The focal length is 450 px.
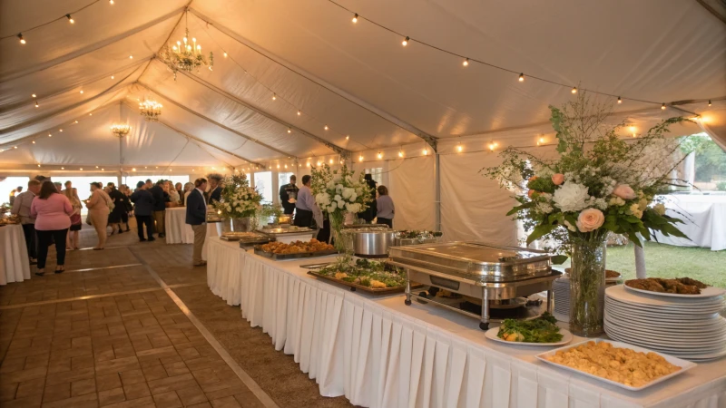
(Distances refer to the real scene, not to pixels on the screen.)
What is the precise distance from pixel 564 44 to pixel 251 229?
390cm

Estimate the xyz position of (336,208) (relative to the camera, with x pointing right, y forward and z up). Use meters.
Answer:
(-0.20, 3.32, -0.04)

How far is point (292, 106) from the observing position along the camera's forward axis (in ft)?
27.8

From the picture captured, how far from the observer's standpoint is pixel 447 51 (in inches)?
184

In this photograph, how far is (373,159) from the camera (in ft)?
33.2

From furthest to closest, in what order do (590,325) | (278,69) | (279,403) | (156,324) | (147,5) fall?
(278,69) > (147,5) > (156,324) > (279,403) > (590,325)

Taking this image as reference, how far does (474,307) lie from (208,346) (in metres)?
2.45

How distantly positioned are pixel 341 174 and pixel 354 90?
3.64m

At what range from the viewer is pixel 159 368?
3.19 m

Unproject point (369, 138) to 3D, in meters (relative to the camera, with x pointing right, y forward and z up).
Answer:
(0.14, 9.12, 1.33)

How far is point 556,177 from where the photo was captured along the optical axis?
171 centimetres

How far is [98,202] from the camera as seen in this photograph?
8875mm

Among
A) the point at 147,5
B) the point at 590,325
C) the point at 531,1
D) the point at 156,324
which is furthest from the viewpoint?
the point at 147,5

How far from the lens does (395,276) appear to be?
2.66 m

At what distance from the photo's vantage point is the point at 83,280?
20.2 feet

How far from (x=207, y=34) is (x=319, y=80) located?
6.09 feet

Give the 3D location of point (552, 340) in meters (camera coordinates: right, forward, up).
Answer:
(0.69, 1.65, -0.50)

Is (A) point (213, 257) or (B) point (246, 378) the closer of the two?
(B) point (246, 378)

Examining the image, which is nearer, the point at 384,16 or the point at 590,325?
the point at 590,325

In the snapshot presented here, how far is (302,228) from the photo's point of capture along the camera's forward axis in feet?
16.1

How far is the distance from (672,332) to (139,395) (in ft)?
9.33

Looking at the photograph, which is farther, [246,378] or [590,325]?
[246,378]

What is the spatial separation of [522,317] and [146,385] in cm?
241
